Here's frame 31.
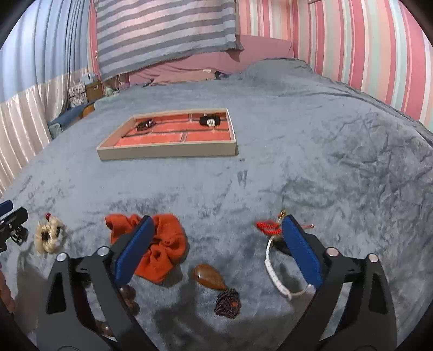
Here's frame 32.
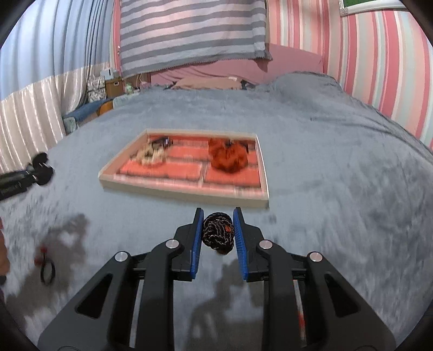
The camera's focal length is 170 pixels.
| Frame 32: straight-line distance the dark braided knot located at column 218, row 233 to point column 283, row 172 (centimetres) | 30.0 |
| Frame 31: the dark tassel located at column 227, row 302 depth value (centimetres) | 12.6 |
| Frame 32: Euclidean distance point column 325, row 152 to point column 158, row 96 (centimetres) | 115.3 |
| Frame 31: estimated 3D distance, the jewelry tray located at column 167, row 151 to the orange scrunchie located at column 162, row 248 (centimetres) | 22.2 |
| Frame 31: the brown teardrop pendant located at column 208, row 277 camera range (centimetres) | 15.0 |
